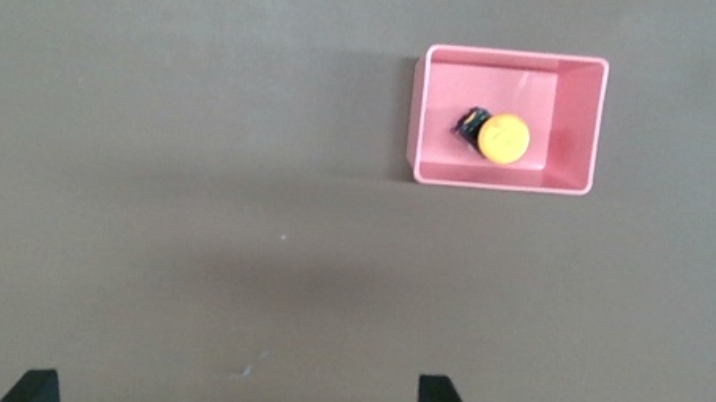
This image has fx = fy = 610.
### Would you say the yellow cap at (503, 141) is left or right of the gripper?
right

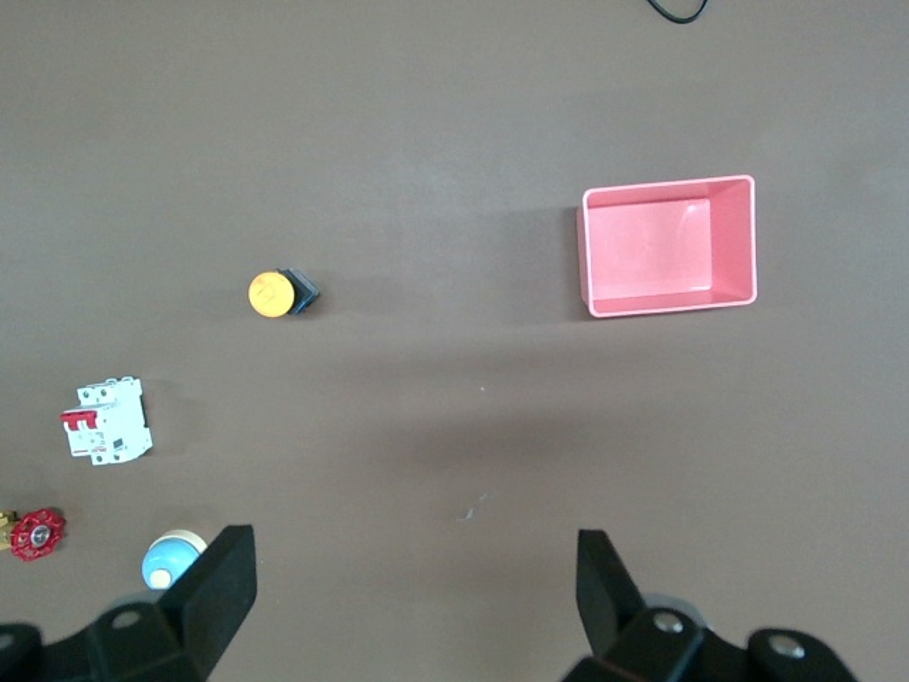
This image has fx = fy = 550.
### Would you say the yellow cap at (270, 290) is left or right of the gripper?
left

